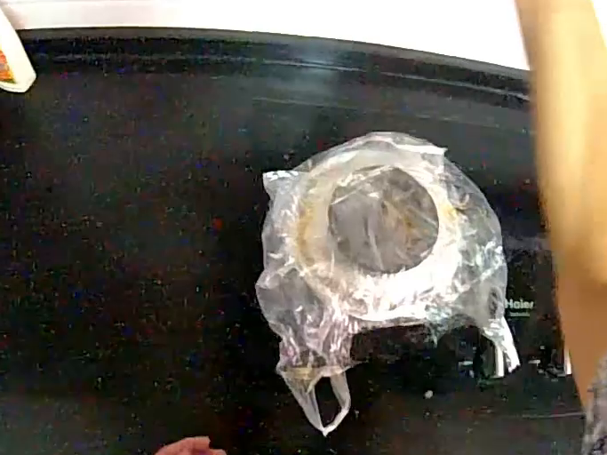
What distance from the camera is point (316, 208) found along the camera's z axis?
65.6 centimetres

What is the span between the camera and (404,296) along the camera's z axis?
2.124 ft

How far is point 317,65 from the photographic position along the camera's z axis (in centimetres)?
76.2

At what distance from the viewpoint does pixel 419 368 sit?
0.65 metres

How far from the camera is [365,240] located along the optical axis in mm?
631

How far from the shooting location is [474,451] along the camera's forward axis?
0.63 m

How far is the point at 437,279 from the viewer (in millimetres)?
664

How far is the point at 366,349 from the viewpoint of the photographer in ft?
2.14

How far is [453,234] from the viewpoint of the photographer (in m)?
0.69
